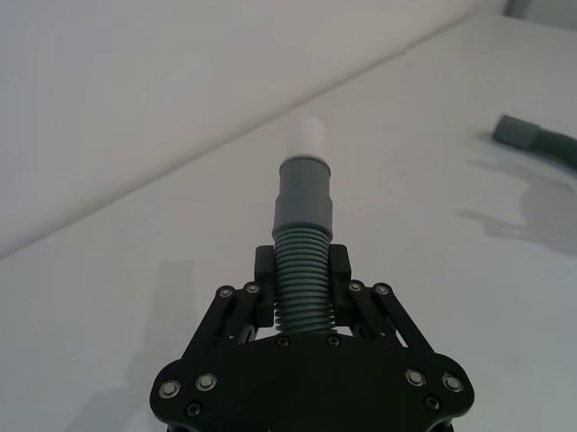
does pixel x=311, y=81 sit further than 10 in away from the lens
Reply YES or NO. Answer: YES
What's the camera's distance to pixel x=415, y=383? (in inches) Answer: Approximately 3.8 in.
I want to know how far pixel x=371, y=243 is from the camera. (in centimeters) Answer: I'd estimate 28.4 cm.
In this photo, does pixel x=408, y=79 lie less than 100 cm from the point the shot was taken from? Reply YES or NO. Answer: YES
